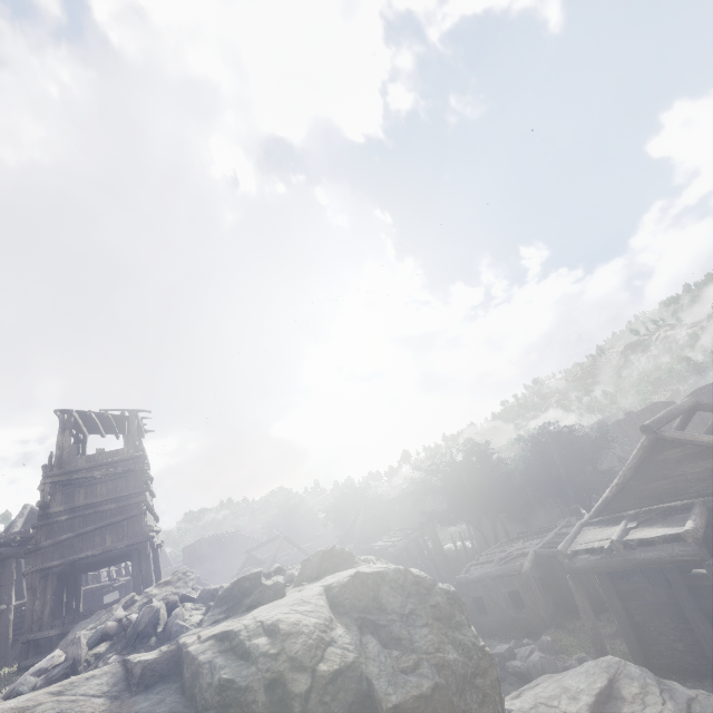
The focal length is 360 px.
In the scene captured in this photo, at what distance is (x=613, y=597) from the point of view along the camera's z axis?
1405cm

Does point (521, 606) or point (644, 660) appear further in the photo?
point (521, 606)

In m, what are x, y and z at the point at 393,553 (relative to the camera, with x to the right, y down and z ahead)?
(2.91, 15.31, 27.77)

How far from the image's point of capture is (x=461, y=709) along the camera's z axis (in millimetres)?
6008

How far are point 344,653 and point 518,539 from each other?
28215 mm

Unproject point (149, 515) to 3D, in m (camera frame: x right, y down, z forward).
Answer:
(-9.12, 7.01, 15.73)

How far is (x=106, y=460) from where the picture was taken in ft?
48.6

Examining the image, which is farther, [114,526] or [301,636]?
[114,526]

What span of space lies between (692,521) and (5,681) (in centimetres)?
2027

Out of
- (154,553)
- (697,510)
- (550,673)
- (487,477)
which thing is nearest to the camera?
(697,510)

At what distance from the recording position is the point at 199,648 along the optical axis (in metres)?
5.58

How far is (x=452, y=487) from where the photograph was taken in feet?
128

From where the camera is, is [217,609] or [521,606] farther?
[521,606]

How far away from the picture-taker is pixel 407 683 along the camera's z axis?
545cm

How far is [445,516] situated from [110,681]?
36863mm

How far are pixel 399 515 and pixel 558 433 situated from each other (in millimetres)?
26032

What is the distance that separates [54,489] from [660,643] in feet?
77.0

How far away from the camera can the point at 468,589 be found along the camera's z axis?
21.6 metres

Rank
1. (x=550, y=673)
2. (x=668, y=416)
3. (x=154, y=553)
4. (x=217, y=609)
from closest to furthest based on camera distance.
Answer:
(x=217, y=609) → (x=550, y=673) → (x=668, y=416) → (x=154, y=553)

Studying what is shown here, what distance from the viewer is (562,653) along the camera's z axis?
15781mm

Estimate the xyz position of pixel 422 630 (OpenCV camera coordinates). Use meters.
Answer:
(1.22, 5.03, 6.56)

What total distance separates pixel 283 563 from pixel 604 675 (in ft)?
165

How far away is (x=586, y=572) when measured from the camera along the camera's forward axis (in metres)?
13.1
